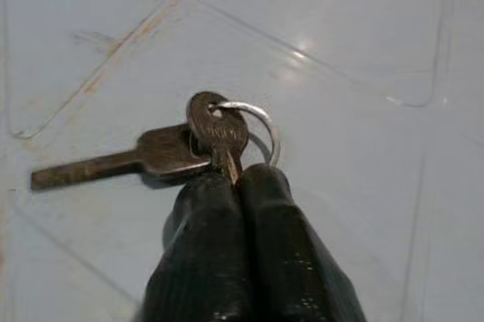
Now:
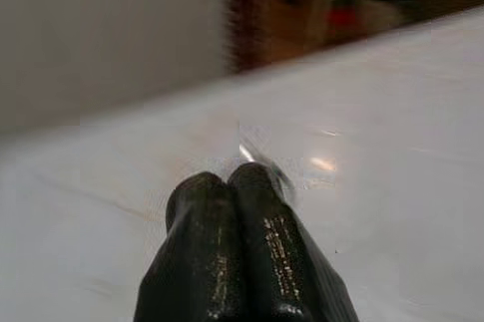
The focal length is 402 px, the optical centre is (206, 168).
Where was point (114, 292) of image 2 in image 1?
[105, 60]
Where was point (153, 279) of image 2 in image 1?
on the gripper
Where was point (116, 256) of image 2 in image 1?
[109, 22]
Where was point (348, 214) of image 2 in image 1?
[400, 43]
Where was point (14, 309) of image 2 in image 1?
out of view
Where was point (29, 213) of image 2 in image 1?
out of view
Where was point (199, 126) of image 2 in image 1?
out of view
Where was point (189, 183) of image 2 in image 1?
on the gripper
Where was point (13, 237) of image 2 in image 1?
out of view
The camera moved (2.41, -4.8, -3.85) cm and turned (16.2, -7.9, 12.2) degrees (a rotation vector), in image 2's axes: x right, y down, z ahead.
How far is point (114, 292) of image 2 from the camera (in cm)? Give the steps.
Same point in image 1: (105, 60)
Lens distortion: small
Without the rotation = (105, 60) rotated by (-16.2, 7.9, -12.2) degrees = (157, 193)
Parallax in y = 193 - 292 = -99 px
Pixels from centre = 193 - 168 = 25 px
Depth = (focal length * move down - pixels from centre * move ahead) / parallax = (402 * (-4.8) - 25 * (-3.85)) / (-99) = (-1929.6 - (-96.25)) / (-99) = -1833.35 / (-99) = 18.5 cm
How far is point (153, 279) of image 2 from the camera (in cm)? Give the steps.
Same point in image 1: it moves with the camera, so can't triangulate
Estimated depth ≈ 6.6 cm
